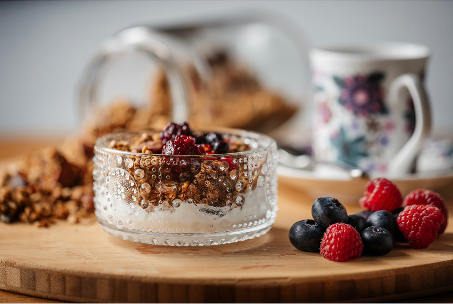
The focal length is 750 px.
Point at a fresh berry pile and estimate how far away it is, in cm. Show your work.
Position in the image: (372, 223)
Endpoints: (289, 236), (447, 209)
Apparent size = sqrt((447 - 289)^2 + (236 - 209)^2) = 160 px
Physical size ≈ 8.4 cm
Distance = focal length * physical size / apparent size = 750 * 8.4 / 160 = 39.4 cm
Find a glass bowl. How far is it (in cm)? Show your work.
Position in the image: (186, 192)
Endpoints: (95, 195), (276, 190)
Apparent size = sqrt((276 - 95)^2 + (195 - 190)^2) = 181 px
Physical size ≈ 9.3 cm
Distance = focal length * physical size / apparent size = 750 * 9.3 / 181 = 38.5 cm
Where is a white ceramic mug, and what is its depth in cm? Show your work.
Position in the image: (370, 106)
Endpoints: (368, 45), (372, 175)
Apparent size = sqrt((372 - 368)^2 + (175 - 45)^2) = 130 px
Physical size ≈ 8.7 cm
Distance = focal length * physical size / apparent size = 750 * 8.7 / 130 = 50.2 cm
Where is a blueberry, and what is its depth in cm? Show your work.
Position in the image: (306, 235)
Endpoints: (289, 231), (320, 239)
Apparent size = sqrt((320 - 289)^2 + (239 - 231)^2) = 32 px
Physical size ≈ 1.7 cm
Distance = focal length * physical size / apparent size = 750 * 1.7 / 32 = 39.8 cm
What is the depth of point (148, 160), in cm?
38.2
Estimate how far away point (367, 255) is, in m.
0.388
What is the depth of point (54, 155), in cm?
49.3
